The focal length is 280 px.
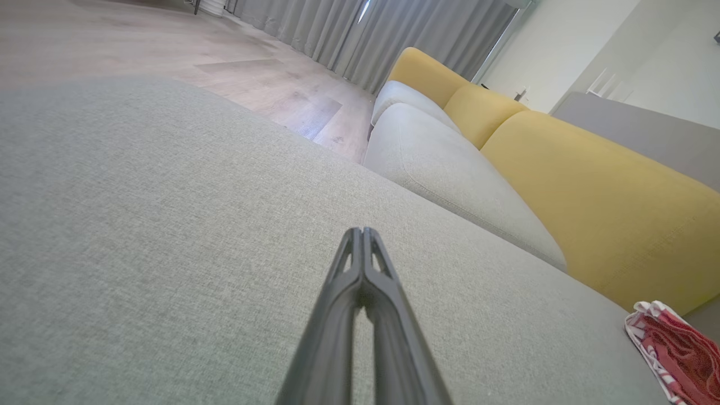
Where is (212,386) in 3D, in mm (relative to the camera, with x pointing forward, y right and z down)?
(127, -69, 81)

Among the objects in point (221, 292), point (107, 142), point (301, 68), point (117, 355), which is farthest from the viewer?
point (301, 68)

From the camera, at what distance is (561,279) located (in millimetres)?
454

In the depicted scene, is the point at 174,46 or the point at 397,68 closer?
the point at 174,46

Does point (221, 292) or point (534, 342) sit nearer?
point (221, 292)

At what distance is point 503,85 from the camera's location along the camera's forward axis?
242.4cm

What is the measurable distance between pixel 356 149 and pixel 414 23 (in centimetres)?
236.8

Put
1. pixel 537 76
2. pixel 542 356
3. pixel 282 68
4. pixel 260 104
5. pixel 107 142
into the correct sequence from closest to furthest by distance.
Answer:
pixel 107 142
pixel 542 356
pixel 260 104
pixel 537 76
pixel 282 68

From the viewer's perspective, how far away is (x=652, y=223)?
0.636m

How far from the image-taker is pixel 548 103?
5.633 feet

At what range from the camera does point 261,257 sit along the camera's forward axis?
0.190 meters

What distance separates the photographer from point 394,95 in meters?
1.730

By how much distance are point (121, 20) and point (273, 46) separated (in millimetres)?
1548

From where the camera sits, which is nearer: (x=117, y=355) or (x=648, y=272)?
(x=117, y=355)

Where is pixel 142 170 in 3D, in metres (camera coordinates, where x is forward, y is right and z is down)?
(0.201, -0.162, -0.033)

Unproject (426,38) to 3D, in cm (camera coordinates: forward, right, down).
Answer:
(311.1, 76.7, -202.2)

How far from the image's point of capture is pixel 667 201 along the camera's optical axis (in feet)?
2.075

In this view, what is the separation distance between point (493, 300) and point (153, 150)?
34.4cm

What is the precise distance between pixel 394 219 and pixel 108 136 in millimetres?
273

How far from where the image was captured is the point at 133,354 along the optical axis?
12.2 centimetres

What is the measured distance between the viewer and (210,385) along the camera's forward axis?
0.127 meters

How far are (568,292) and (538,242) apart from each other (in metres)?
0.328

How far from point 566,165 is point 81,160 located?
123.2 centimetres
